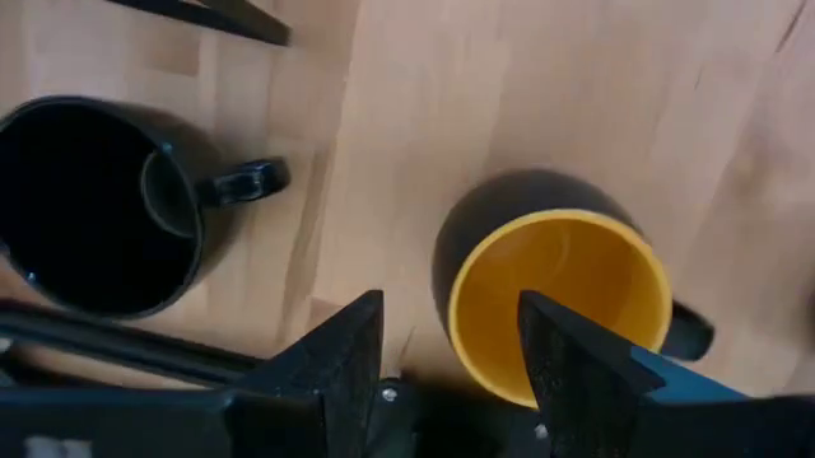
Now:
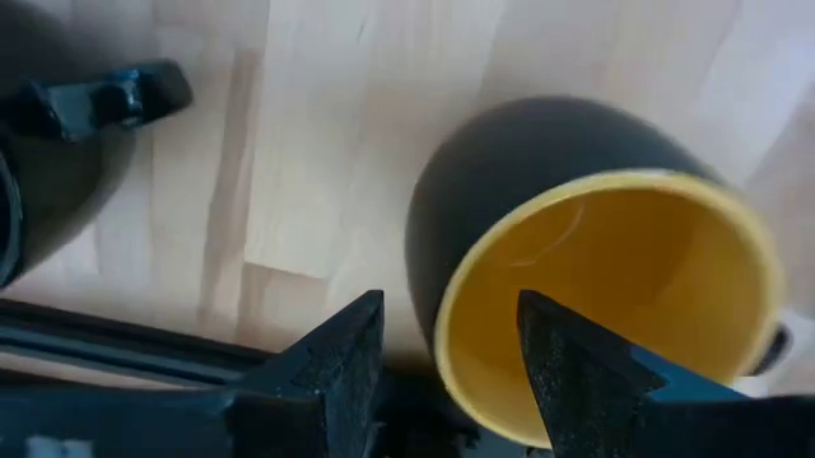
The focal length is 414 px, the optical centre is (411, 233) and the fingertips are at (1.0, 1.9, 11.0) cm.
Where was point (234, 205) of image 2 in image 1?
[308, 257]
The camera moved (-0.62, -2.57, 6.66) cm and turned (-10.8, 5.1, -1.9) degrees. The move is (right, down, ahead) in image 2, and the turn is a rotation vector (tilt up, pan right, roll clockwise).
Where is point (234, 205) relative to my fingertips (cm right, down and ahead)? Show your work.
Match in image 1: (308, 257)
Lens distortion: small
With the camera's turn undone = (308, 257) rotated by (10.8, -5.1, 1.9) degrees = (267, 174)
Parallax in x = 267 - 234 = 33 px
Pixels from centre = 267 - 411 = -144 px
Depth = (focal length · move right - pixels from centre · move ahead) / parallax = (414 · (-0.62) - (-144) · 6.66) / 33 = (-256.68 - (-959.04)) / 33 = 702.36 / 33 = 21.3 cm
Right of the camera = (x - centre x) · depth / focal length = (234 - 411) · 21.3 / 414 = -9.1 cm
Down from the camera = (y - centre y) · depth / focal length = (205 - 233) · 21.3 / 414 = -1.4 cm
From the fingertips = (right, down, depth) - fingertips = (-9.1, -1.4, 21.3) - (1.0, 1.9, 11.0) = (-10.1, -3.3, 10.3) cm
Between the fingers? no
